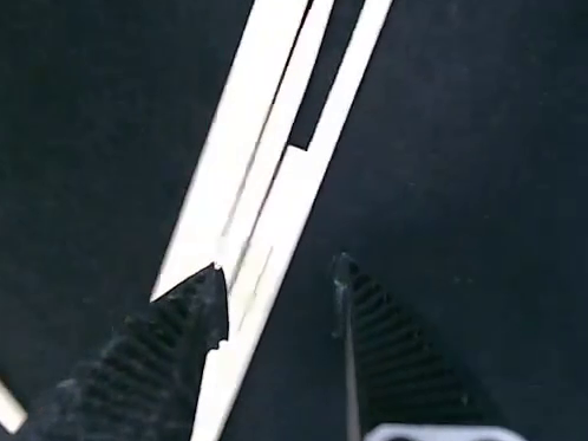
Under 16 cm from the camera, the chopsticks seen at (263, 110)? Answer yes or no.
Yes
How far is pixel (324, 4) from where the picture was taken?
Roughly 12.6 cm
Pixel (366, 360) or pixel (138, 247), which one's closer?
Pixel (366, 360)
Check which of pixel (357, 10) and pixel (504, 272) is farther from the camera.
Pixel (504, 272)
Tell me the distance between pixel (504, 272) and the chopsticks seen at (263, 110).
Roughly 8.3 cm
